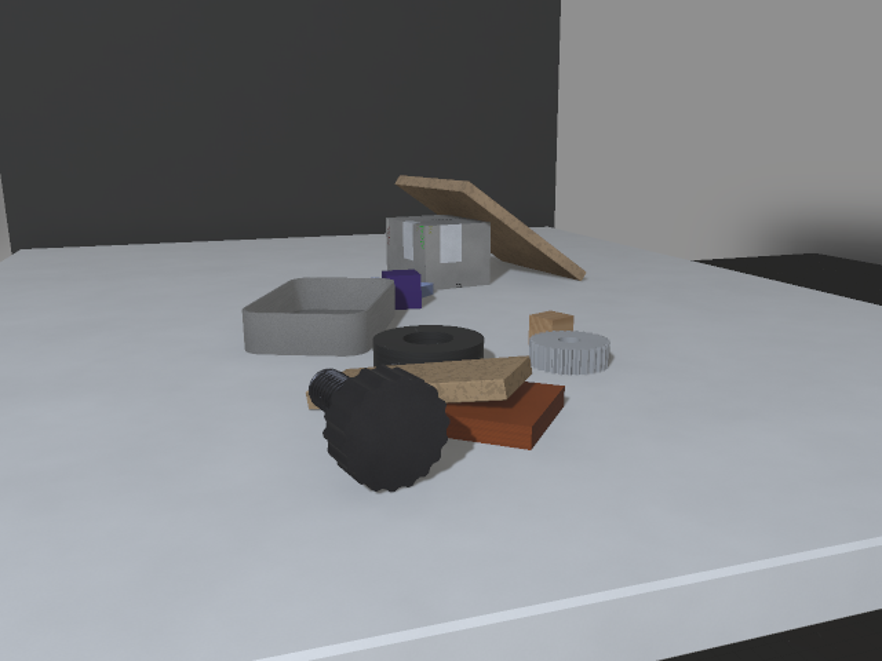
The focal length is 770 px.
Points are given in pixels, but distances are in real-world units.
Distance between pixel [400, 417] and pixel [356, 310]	33.7 centimetres
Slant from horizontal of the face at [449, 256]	90 degrees
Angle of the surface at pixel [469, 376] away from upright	80 degrees
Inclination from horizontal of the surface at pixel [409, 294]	90 degrees
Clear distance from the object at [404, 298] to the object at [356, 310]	0.6 centimetres
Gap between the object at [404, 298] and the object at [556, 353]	16.7 centimetres
